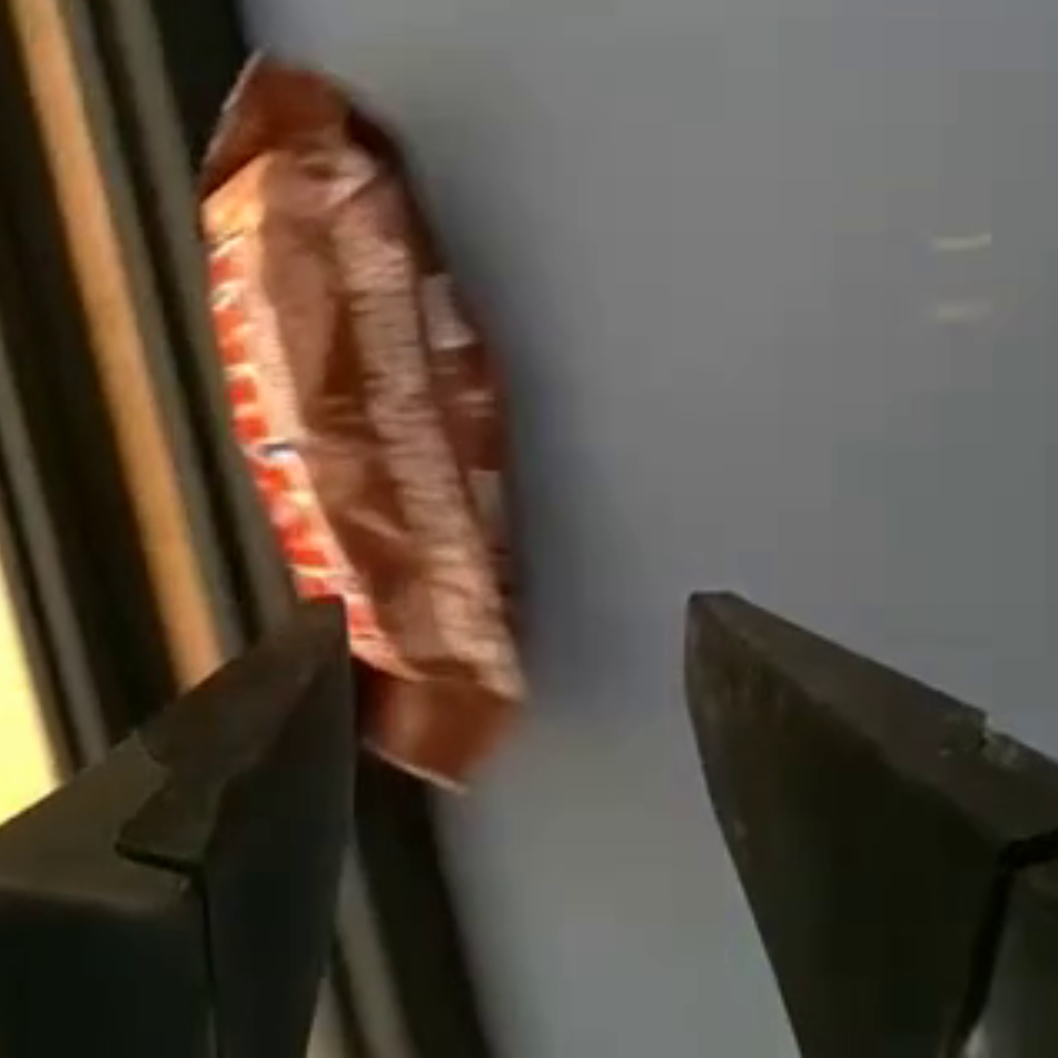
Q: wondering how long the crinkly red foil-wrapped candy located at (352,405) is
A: roughly 8.9 cm
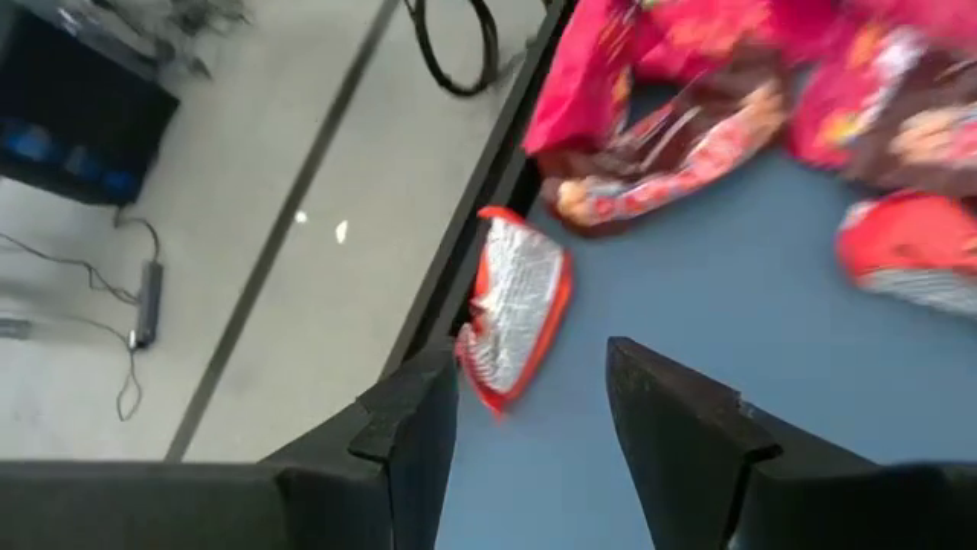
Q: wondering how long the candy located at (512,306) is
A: roughly 6.5 cm
